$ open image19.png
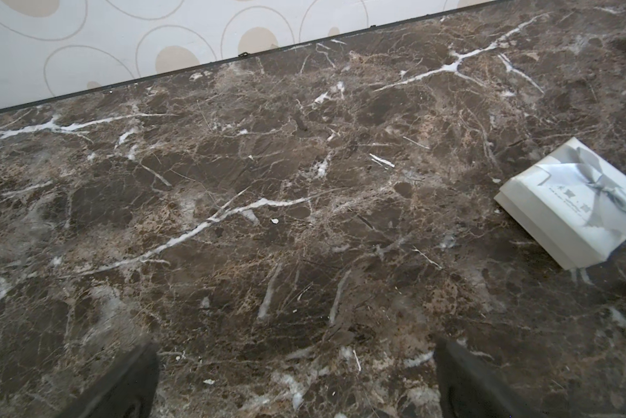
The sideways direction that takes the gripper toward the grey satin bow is right.
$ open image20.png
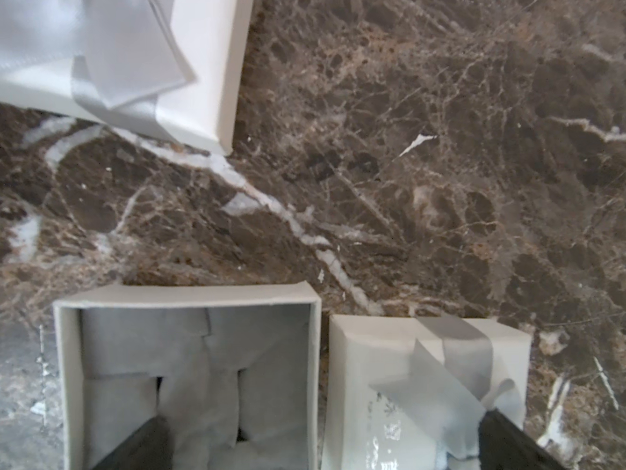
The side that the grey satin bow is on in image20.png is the left.
